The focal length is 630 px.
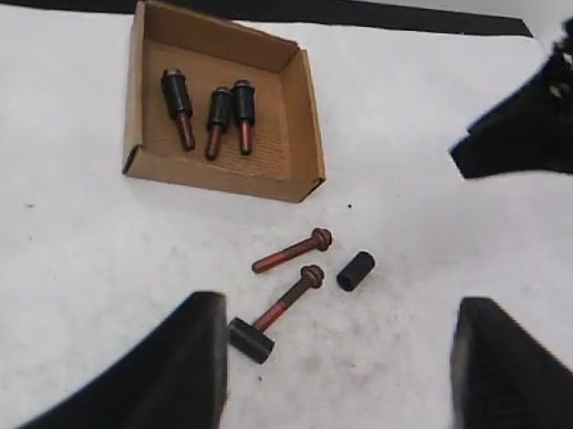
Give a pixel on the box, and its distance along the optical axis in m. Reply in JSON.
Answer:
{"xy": [293, 125], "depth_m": 0.569}

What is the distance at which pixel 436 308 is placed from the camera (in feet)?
1.806

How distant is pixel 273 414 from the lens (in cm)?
44.2

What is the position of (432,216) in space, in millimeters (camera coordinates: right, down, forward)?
(141, 2, 607)

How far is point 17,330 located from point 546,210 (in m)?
0.538

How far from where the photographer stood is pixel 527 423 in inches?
3.22

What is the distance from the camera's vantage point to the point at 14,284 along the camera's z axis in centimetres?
41.4

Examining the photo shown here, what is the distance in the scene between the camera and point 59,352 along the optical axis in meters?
0.406

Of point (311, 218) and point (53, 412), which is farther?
point (311, 218)

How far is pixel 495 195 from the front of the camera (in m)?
0.665

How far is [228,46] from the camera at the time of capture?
1.886 feet

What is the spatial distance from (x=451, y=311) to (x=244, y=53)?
0.981ft

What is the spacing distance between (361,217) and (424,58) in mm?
274

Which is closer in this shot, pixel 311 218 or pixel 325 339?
pixel 325 339

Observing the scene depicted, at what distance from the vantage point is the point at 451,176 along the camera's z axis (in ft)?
2.132

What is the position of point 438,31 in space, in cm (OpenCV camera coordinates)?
(19.4, -23.4, 78.6)

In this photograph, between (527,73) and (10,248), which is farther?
(527,73)

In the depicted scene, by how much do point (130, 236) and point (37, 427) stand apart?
395mm
